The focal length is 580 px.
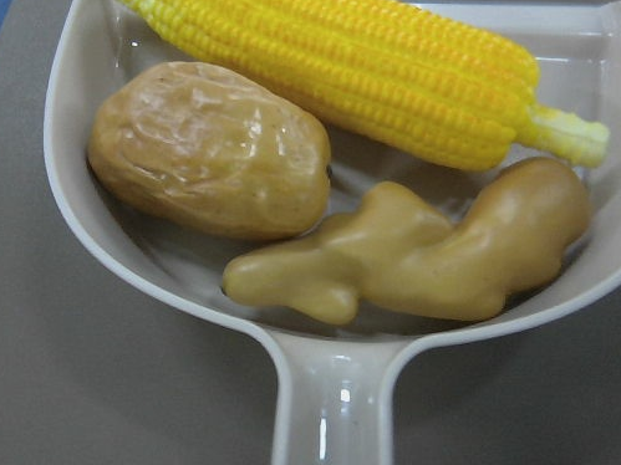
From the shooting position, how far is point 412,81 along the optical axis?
8.18 inches

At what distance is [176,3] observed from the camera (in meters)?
0.222

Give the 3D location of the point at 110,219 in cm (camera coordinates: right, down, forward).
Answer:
(-7.7, -0.5, 22.1)

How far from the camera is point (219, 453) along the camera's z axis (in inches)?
8.28

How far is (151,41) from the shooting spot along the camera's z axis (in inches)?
10.20

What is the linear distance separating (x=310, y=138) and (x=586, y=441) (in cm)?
14.7

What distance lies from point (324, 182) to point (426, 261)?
4.5cm

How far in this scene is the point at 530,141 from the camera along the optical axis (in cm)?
21.3

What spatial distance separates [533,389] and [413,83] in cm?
12.0

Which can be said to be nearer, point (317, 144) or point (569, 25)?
point (317, 144)

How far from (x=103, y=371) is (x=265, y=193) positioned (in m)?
0.098

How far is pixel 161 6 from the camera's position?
225mm

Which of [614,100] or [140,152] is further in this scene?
[614,100]

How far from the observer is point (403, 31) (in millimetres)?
209

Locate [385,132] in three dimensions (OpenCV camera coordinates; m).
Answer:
(0.028, -0.037, 0.218)

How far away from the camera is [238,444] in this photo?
0.693 ft

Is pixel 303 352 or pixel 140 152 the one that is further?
pixel 140 152

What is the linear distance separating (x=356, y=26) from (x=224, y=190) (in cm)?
7.6

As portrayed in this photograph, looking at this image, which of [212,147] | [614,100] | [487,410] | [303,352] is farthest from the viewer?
[614,100]

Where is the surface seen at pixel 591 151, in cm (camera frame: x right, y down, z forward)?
(9.9, -2.9, 21.1)

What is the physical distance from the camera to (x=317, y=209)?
203 millimetres

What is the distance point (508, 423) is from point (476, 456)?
1.7 cm

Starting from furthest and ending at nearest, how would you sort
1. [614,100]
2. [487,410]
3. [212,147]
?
[614,100] > [487,410] > [212,147]
